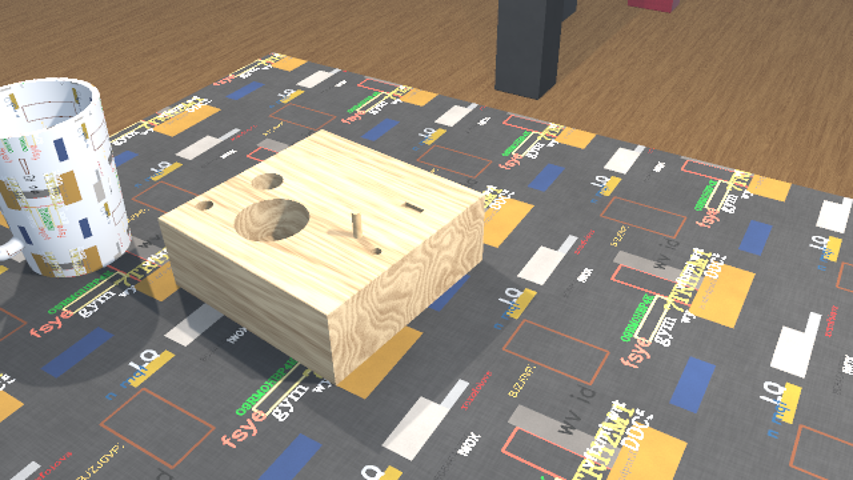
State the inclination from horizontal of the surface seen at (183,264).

around 90°

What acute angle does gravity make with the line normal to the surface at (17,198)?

around 86°

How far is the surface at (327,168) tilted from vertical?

around 90°

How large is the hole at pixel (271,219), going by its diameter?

around 47 mm

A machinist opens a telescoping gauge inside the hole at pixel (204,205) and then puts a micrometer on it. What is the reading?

around 12 mm

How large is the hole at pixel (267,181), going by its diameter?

around 22 mm

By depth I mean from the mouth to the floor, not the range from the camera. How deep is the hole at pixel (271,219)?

around 29 mm

